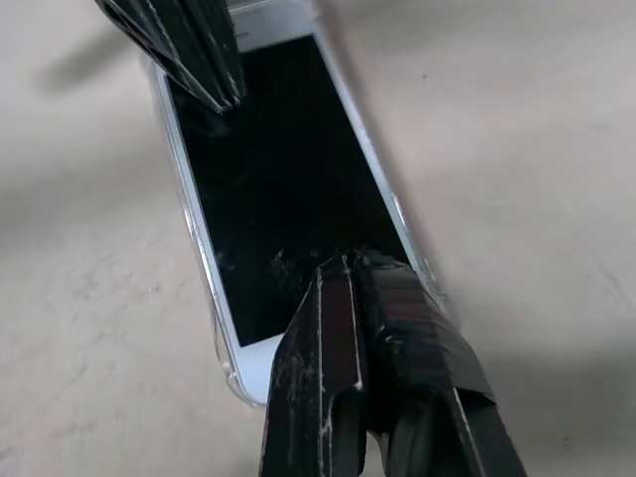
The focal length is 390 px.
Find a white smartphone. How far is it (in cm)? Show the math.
Pixel: (285, 188)
Opposite edges: (189, 227), (376, 150)
Apparent span = sqrt((376 - 189)^2 + (227 - 150)^2) = 202 px
Actual span ≈ 5.9 cm
Depth = focal length * actual span / apparent span = 390 * 5.9 / 202 = 11.4 cm
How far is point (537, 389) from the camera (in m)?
0.098
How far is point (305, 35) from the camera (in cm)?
12.5
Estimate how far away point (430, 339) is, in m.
0.061
